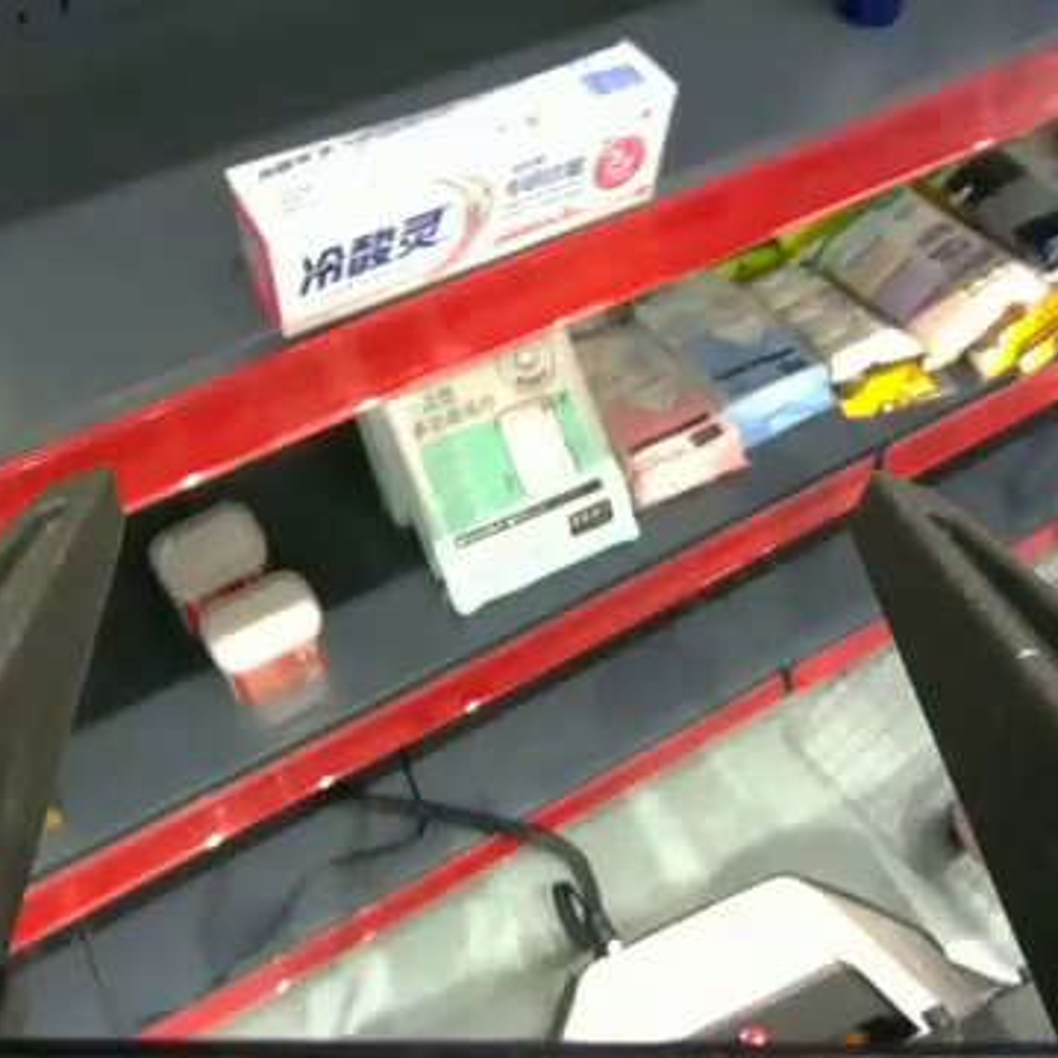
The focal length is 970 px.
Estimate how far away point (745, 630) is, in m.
1.231
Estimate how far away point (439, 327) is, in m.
0.432
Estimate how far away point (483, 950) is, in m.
1.105
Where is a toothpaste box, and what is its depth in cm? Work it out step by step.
Pixel: (456, 186)
Edges: (440, 106), (492, 262)
Apparent size = √((492 − 440)² + (262 − 106)²) = 164 px
Actual size ≈ 6.7 cm
Depth = focal length × actual size ÷ apparent size = 970 × 6.7 ÷ 164 = 39.6 cm
